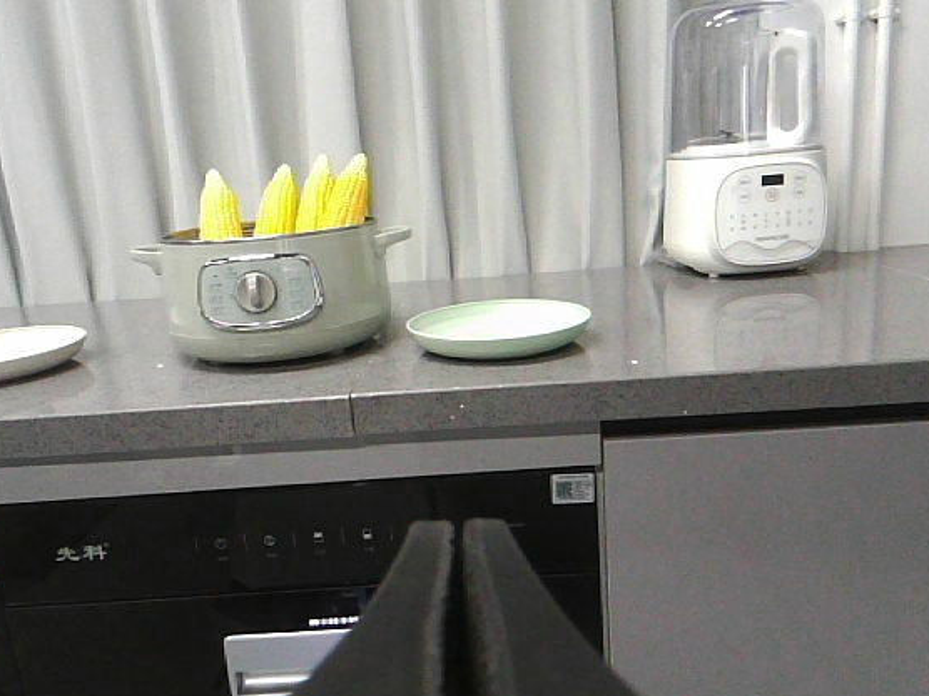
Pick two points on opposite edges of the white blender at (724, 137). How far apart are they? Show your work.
True size: about 21.7 cm
Endpoints: (670, 137), (819, 137)
Apparent size = 819 - 670 = 149 px
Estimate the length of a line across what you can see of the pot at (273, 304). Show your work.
True size: about 12.3 cm
Endpoints: (270, 236), (277, 359)
Apparent size = sqrt((277 - 270)^2 + (359 - 236)^2) = 123 px
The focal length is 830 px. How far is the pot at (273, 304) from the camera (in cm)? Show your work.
Distance from the camera = focal length * true size / apparent size = 830 * 12.3 / 123 = 83.0 cm
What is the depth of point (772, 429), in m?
0.754
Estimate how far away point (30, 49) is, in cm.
129.5
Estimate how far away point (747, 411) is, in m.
0.742
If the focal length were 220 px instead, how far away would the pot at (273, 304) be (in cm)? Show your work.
Distance from the camera = focal length * true size / apparent size = 220 * 12.3 / 123 = 22.0 cm
